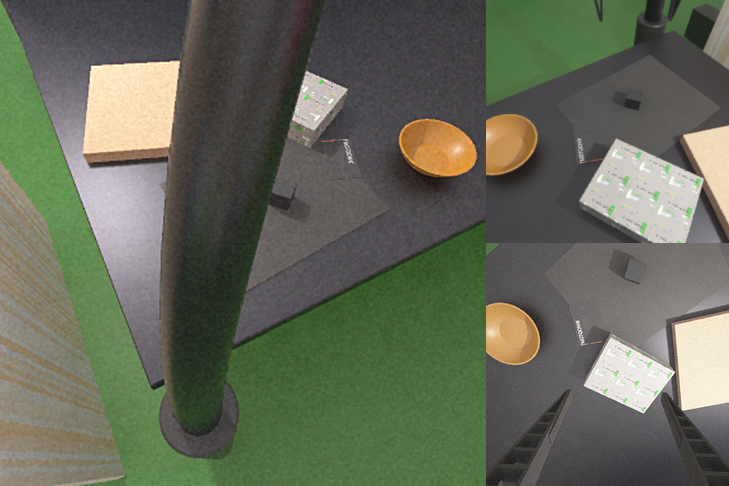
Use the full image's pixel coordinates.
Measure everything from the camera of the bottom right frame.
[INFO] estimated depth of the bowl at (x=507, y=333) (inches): 14.8
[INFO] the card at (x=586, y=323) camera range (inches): 14.3
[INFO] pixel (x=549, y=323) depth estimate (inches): 14.5
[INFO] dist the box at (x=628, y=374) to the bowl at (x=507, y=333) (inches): 10.8
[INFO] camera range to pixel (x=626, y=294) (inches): 13.3
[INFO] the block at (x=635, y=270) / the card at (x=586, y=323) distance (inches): 5.4
